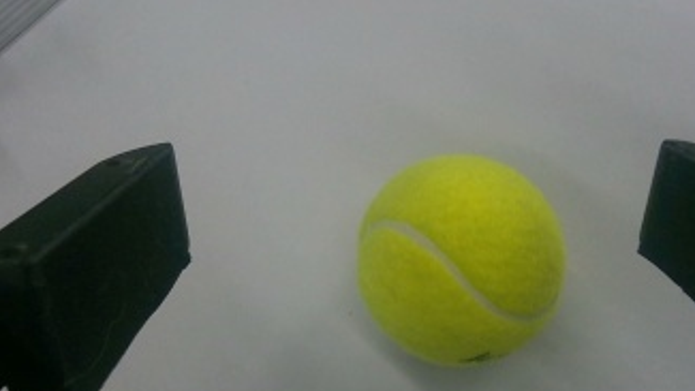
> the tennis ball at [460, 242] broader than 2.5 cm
Yes
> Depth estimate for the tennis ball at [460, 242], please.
12.3 cm
